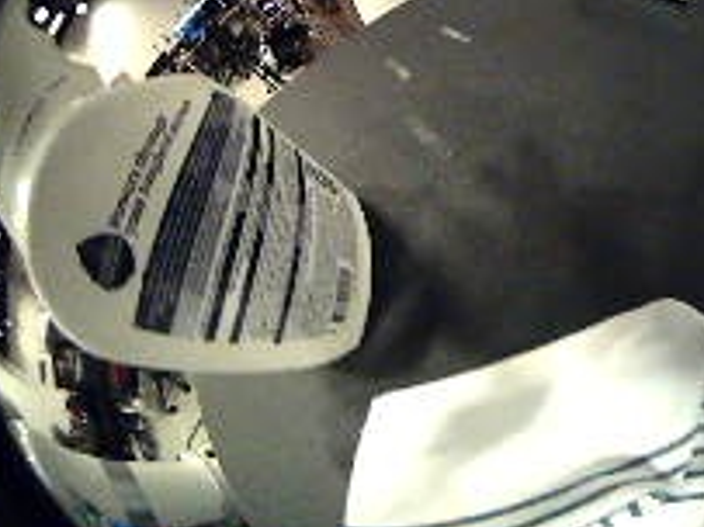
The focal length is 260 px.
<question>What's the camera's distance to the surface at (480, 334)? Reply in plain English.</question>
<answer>The surface at (480, 334) appears at a camera distance of 11 centimetres.</answer>
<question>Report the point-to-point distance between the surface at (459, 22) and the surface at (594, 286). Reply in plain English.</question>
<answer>The surface at (594, 286) lies at a distance from the surface at (459, 22) of about 26 centimetres.</answer>
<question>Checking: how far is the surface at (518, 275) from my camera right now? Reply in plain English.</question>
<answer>The surface at (518, 275) lies at roughly 11 centimetres from the camera.</answer>
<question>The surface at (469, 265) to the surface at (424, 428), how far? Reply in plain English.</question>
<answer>In the real scene, the surface at (469, 265) and the surface at (424, 428) are separated by 8 centimetres, point to point.</answer>
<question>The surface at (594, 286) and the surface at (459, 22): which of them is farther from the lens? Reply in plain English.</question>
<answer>Between the surface at (594, 286) and the surface at (459, 22), the greater distance from the camera belongs to the surface at (459, 22).</answer>
